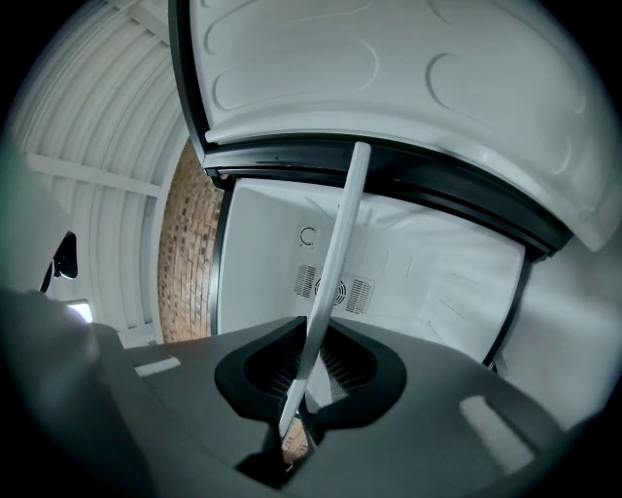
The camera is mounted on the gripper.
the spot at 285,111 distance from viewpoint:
7.9 cm
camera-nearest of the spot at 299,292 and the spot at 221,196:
the spot at 299,292
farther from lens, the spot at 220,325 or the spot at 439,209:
the spot at 220,325
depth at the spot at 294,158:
10.8 cm
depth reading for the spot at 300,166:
12.0 cm
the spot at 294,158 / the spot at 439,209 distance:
14.6 cm
